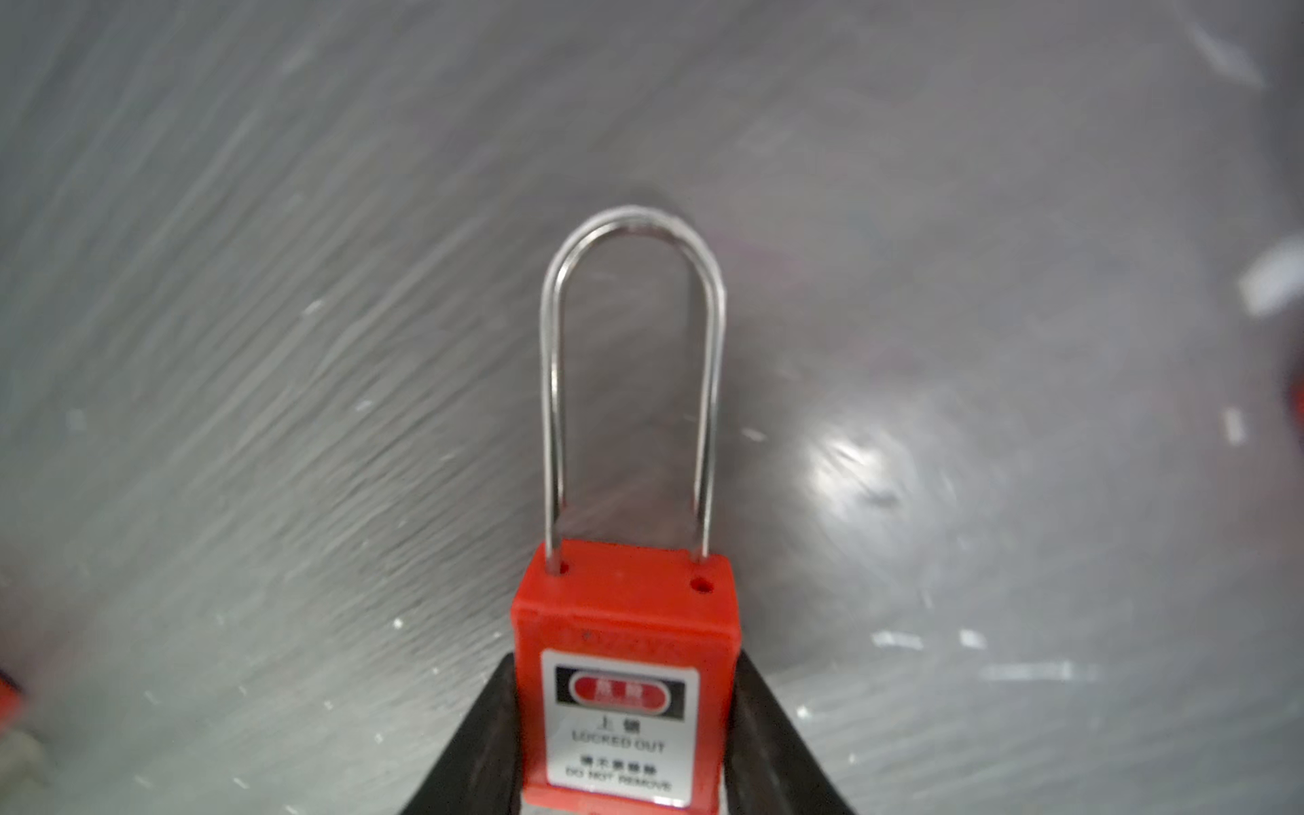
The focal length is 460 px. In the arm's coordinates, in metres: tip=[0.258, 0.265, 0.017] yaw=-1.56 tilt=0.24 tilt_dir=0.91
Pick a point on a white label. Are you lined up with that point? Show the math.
White label: pixel (618, 708)
Where the gripper would land: (616, 672)
Gap right in the image ≈ 0.003 m
Gap up in the image ≈ 0.008 m (as if seen from straight overhead; perspective puts the point's pixel below the landing spot)
Image right, in the arm's axes = (cos(yaw), sin(yaw)) = (cos(-1.56), sin(-1.56)) = (0.011, -1.000)
Image up, in the arm's axes = (-sin(yaw), cos(yaw)) = (1.000, 0.011)
Move = gap right * image right + gap up * image up = 0.003 * (0.011, -1.000) + 0.008 * (1.000, 0.011) = (0.008, -0.003) m
Target = tip + move = (0.258, 0.265) + (0.008, -0.003) = (0.266, 0.262) m
Length of the move = sqrt(0.008^2 + (-0.003)^2) = 0.009 m
Lined up (within 0.02 m)? 0.009 < 0.02, so yes
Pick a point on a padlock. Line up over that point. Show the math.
Padlock: pixel (627, 626)
Where the gripper would land: (616, 672)
Gap right in the image ≈ 0.004 m
Gap up in the image ≈ 0.023 m
Image right, in the arm's axes = (cos(yaw), sin(yaw)) = (cos(-1.56), sin(-1.56)) = (0.011, -1.000)
Image up, in the arm's axes = (-sin(yaw), cos(yaw)) = (1.000, 0.011)
Move = gap right * image right + gap up * image up = 0.004 * (0.011, -1.000) + 0.023 * (1.000, 0.011) = (0.023, -0.004) m
Target = tip + move = (0.258, 0.265) + (0.023, -0.004) = (0.281, 0.261) m
Length of the move = sqrt(0.023^2 + (-0.004)^2) = 0.023 m
Lined up before the move (within 0.02 m)? 0.023 >= 0.02, so no
